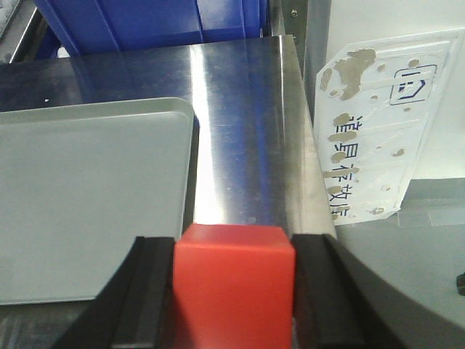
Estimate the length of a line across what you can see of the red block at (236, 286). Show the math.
True size ~ 3.2 cm
Edge pixels: (173, 286), (293, 286)
Apparent size = 293 - 173 = 120 px
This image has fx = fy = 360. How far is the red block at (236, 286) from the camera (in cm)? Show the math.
Depth = focal length * true size / apparent size = 360 * 3.2 / 120 = 9.6 cm
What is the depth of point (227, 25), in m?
0.559
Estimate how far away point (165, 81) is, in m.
0.499
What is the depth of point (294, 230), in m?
0.317
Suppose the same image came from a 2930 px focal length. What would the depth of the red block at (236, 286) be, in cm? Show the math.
Depth = focal length * true size / apparent size = 2930 * 3.2 / 120 = 78.1 cm
